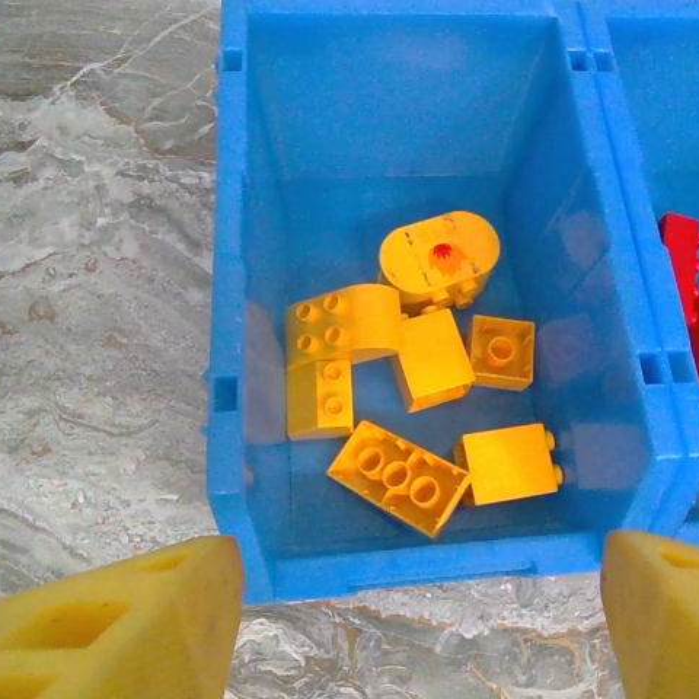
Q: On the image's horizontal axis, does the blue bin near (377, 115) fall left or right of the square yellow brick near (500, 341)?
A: left
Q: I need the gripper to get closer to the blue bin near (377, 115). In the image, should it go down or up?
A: up
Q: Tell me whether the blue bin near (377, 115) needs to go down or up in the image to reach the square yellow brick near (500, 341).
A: down
